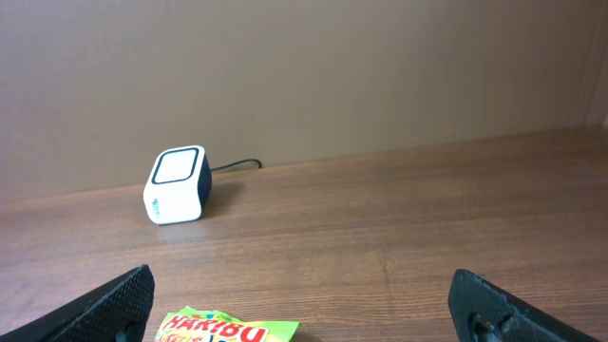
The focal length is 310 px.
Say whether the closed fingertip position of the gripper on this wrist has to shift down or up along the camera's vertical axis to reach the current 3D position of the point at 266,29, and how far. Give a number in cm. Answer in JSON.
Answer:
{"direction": "up", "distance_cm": 27.7}

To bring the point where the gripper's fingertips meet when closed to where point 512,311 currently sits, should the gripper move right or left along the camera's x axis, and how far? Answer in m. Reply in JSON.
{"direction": "right", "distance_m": 0.047}

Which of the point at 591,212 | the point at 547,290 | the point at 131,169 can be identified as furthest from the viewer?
the point at 131,169

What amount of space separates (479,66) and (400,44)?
0.500 feet

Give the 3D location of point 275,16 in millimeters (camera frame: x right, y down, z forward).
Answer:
(-43, -260, 521)

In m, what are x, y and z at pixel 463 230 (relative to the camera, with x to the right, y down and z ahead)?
(0.200, 0.075, 0.379)

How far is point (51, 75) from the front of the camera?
0.572 meters

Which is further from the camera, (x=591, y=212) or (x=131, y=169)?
(x=131, y=169)

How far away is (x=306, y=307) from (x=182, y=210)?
27.4cm

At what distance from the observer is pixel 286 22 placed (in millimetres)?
524

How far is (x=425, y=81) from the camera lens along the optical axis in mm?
566

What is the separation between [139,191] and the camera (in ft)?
2.092

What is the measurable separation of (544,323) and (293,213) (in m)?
0.417

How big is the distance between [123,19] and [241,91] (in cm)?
23.2

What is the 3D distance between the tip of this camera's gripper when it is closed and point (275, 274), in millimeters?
282

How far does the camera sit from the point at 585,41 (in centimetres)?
53.1

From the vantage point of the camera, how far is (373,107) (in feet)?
1.935

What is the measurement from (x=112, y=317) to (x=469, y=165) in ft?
1.833

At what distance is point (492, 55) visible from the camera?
54.4 centimetres

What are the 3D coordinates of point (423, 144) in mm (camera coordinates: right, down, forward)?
(247, -51, 623)

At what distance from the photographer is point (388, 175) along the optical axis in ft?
1.763

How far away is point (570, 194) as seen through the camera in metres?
0.412

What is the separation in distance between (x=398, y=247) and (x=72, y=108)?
648 mm

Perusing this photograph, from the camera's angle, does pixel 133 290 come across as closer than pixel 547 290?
Yes

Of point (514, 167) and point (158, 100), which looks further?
point (158, 100)

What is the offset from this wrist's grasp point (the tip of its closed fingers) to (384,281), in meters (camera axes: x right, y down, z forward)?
(0.088, 0.084, 0.231)

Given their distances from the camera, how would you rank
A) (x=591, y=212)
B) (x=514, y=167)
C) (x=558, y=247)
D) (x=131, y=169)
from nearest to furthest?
(x=558, y=247)
(x=591, y=212)
(x=514, y=167)
(x=131, y=169)
